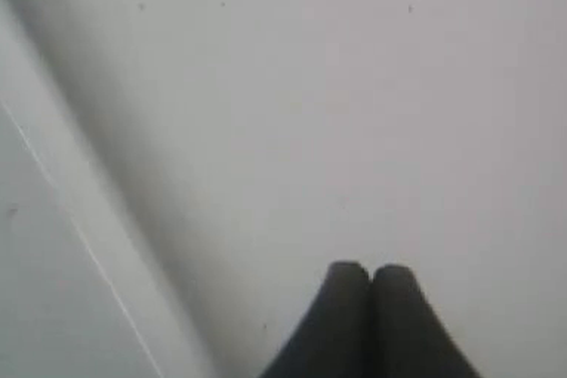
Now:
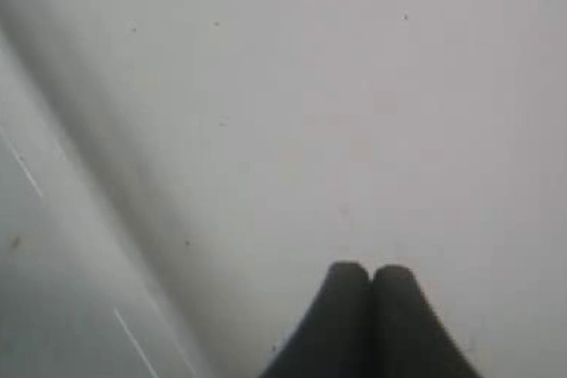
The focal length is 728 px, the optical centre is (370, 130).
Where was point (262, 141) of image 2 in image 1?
[263, 126]
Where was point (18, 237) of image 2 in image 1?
[15, 208]
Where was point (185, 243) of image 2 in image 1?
[182, 222]
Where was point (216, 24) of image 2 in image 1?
[223, 8]
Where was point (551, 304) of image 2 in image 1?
[538, 301]
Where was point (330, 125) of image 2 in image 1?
[331, 114]
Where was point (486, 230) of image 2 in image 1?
[478, 225]
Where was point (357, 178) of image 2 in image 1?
[355, 168]
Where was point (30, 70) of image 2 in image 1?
[35, 42]
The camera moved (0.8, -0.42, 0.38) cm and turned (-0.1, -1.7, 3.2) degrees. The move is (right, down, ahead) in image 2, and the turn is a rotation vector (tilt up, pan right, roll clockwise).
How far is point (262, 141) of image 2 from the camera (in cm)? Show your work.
In image 1: (263, 126)
Lens distortion: small
Without the rotation = (263, 126) rotated by (0.1, 1.7, -3.2) degrees = (285, 130)
Disparity in x = 285 - 262 = 23 px
Pixels from centre = 285 - 370 = -85 px
Depth = (focal length * move right - pixels from centre * move ahead) / disparity = (728 * 0.8 - (-85) * 0.38) / 23 = (582.4 - (-32.3)) / 23 = 614.7 / 23 = 26.7 cm
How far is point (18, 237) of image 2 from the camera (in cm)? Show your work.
In image 1: (15, 208)
Lens distortion: small
Without the rotation = (15, 208) rotated by (0.1, 1.7, -3.2) degrees = (46, 224)
Disparity in x = 46 - 18 = 28 px
Pixels from centre = 46 - 370 = -324 px
Depth = (focal length * move right - pixels from centre * move ahead) / disparity = (728 * 0.8 - (-324) * 0.38) / 28 = (582.4 - (-123.12)) / 28 = 705.52 / 28 = 25.2 cm
